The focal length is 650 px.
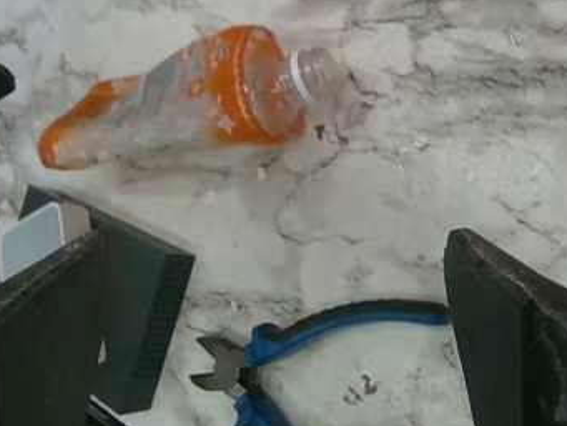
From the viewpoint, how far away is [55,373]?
0.117 meters

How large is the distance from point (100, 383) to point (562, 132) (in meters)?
0.297

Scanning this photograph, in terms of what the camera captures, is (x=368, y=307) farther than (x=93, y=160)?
No

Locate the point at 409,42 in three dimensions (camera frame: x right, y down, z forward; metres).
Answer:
(0.066, -0.089, 0.332)

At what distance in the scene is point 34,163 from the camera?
52.2cm

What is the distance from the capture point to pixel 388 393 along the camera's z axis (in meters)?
0.318

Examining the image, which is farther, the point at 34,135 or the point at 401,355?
the point at 34,135

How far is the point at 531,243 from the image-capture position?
28.5cm

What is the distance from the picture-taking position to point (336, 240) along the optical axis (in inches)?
13.60

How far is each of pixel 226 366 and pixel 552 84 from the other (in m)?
0.218

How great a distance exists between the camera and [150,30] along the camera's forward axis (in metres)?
0.459

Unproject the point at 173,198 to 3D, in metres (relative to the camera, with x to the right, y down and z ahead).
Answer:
(-0.070, -0.010, 0.423)

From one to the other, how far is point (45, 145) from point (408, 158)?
0.232 metres

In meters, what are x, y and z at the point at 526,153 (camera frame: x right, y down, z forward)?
(0.110, -0.027, 0.290)

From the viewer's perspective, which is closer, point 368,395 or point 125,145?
point 368,395

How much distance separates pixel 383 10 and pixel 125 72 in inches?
8.25

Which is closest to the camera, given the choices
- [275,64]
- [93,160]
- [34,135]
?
[275,64]

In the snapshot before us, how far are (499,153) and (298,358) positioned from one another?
0.149m

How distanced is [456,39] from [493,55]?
22mm

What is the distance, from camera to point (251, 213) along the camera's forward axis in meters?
0.382

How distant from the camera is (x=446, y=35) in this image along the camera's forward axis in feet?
1.053

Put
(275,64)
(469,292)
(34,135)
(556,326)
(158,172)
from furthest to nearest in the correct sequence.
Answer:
(34,135), (158,172), (275,64), (469,292), (556,326)

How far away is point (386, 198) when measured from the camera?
331 mm
